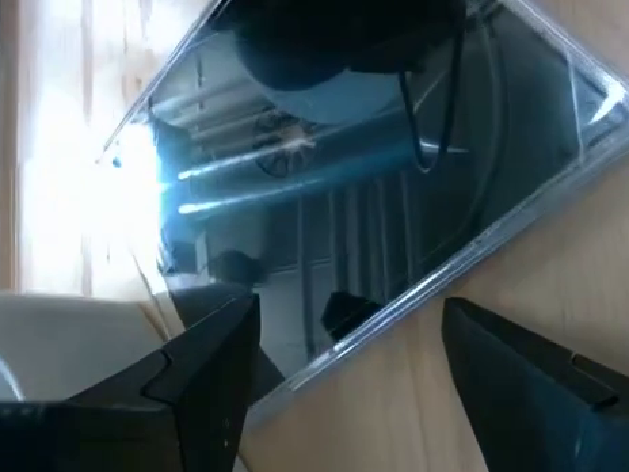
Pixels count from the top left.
1. What is the distance between the camera and pixel (504, 29)?
Approx. 12 cm.
2. For this image, determine the depth of pixel (424, 107).
Approx. 13 cm.
3. Estimate the true distance between pixel (424, 107) and pixel (434, 177).
Approx. 2 cm.
4. Pixel (434, 177) and pixel (307, 235): how much farther off is the second one?
Approx. 2 cm.
5. What distance is pixel (107, 213) from the camera at?
Approx. 21 cm.
